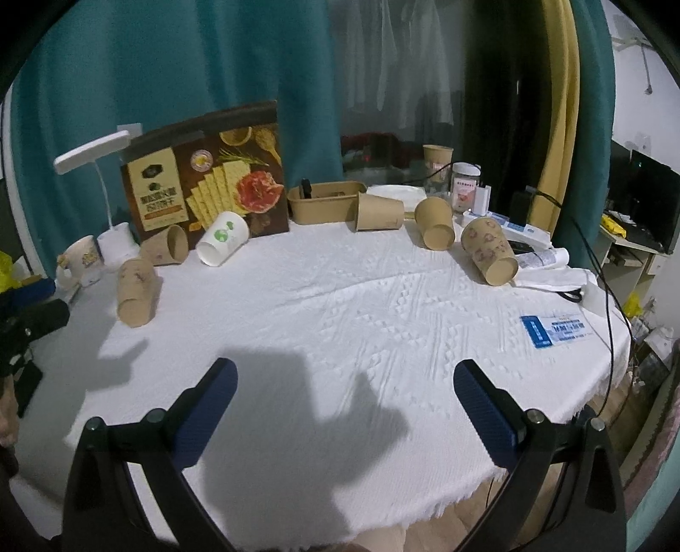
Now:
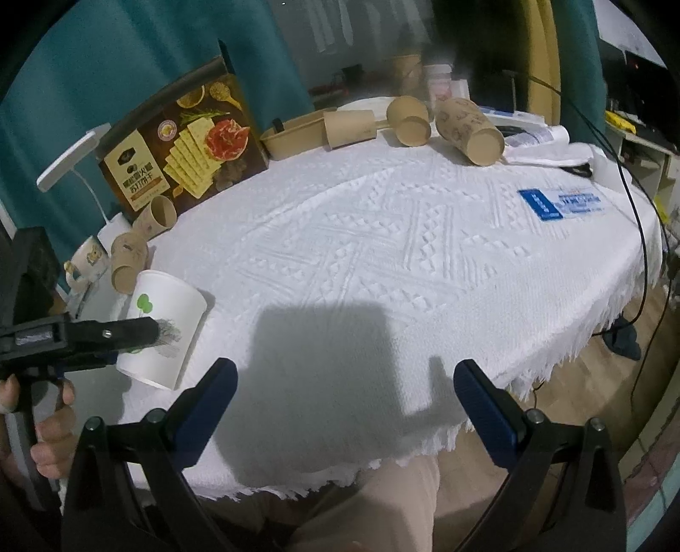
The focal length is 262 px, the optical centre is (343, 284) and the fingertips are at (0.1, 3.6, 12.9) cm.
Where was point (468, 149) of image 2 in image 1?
[488, 272]
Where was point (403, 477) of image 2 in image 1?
[378, 537]
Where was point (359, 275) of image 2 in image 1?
[393, 383]
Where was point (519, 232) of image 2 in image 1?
[518, 358]
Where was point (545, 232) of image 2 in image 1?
[537, 359]
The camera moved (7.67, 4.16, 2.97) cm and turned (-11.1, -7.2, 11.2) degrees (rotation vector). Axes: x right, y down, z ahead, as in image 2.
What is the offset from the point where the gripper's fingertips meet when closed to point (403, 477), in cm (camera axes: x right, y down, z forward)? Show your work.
In image 1: (378, 537)
Lens distortion: too large to triangulate
Estimated depth ≈ 26.7 cm
Right of the camera ≈ 7.7 cm
Down from the camera ≈ 25.3 cm
From the fingertips = (right, down, depth) − fingertips = (7.7, 25.3, 26.7) − (0.1, 3.6, 12.9) = (7.6, 21.7, 13.8) cm
Is that point where the fingertips would close? no
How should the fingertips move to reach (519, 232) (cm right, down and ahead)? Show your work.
In image 1: (518, 358)
Lens distortion: too large to triangulate
Estimated depth ≈ 18.4 cm
Right of the camera ≈ 15.1 cm
Down from the camera ≈ -4.5 cm
From the fingertips = (right, down, depth) − fingertips = (15.1, -4.5, 18.4) − (0.1, 3.6, 12.9) = (15.0, -8.1, 5.5) cm
Is that point where the fingertips would close? no
